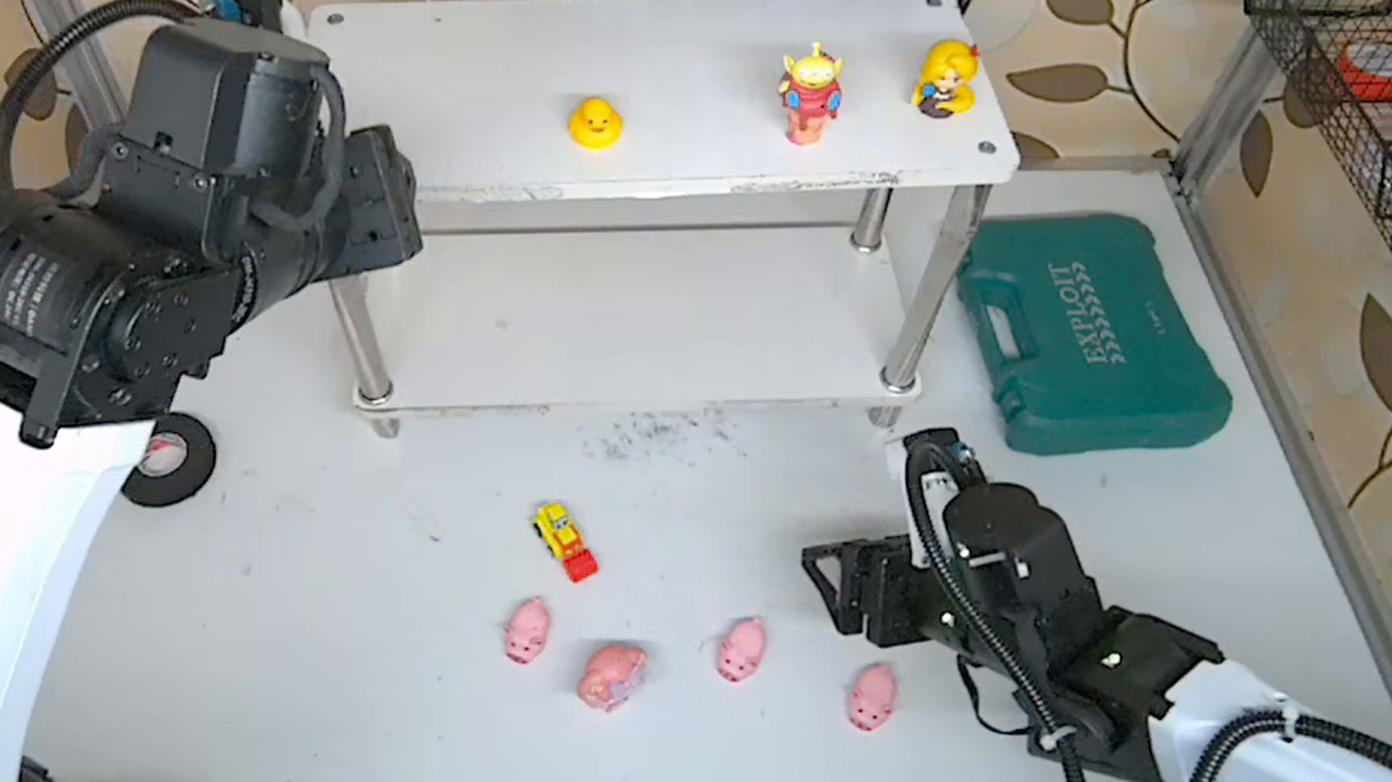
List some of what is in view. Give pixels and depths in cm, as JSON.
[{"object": "large pink pig toy", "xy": [606, 677], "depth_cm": 82.4}, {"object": "yellow red toy car", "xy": [559, 526], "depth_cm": 93.0}, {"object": "alien figure toy", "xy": [811, 97], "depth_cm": 71.7}, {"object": "yellow rubber duck", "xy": [594, 124], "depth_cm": 73.9}, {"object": "yellow bear toy", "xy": [941, 86], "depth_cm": 76.0}, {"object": "pink pig toy", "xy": [740, 652], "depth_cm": 86.2}]
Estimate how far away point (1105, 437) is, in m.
0.970
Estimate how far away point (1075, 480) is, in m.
0.974
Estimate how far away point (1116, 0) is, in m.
1.095
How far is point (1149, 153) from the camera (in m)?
1.241
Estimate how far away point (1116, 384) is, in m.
0.986
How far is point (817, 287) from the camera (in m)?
1.040
